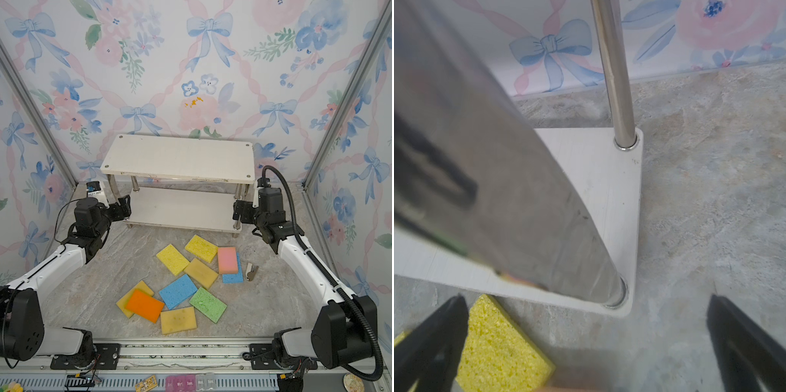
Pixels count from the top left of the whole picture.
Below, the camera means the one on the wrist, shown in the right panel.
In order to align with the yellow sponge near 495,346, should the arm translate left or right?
left
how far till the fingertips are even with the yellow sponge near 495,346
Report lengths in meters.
0.110 m
